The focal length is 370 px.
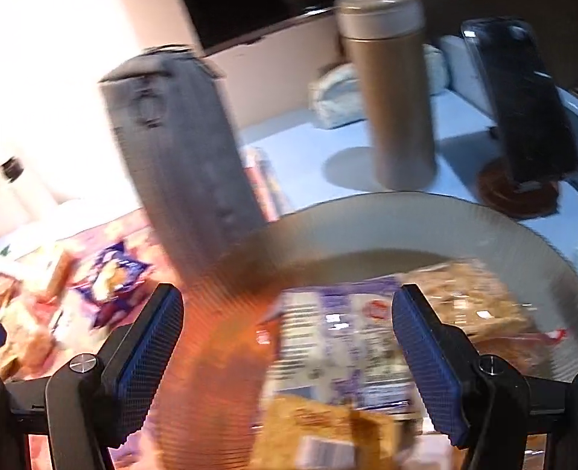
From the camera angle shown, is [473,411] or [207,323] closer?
[473,411]

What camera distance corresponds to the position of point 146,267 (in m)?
0.334

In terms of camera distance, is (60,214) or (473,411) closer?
(473,411)

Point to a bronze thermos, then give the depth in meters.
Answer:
(391,86), 0.282 meters

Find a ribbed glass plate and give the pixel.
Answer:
(226, 454)

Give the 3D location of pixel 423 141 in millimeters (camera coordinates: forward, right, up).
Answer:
(322, 126, 85)

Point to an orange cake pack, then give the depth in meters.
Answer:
(321, 448), 0.173 meters

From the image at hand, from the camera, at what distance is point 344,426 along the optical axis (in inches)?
7.28

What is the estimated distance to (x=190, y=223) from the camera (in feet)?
0.864

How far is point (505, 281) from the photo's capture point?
222 mm

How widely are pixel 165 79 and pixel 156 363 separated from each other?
19.0 cm

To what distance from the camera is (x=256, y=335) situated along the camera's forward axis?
0.843 ft

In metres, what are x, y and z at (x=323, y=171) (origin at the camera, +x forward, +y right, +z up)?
(0.434, 0.040, 0.075)

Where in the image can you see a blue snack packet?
[114, 279]

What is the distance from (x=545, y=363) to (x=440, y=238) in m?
0.127

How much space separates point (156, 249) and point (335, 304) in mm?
250

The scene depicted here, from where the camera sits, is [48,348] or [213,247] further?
[48,348]

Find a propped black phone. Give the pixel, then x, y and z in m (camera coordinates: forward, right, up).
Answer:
(520,104), at (0.260, 0.202, 0.106)

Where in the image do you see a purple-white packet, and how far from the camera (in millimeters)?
[339,345], 216 millimeters

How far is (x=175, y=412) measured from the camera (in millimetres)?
193

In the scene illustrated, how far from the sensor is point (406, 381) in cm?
21.5

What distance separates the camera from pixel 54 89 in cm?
44.7

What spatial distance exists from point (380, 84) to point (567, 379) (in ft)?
0.856
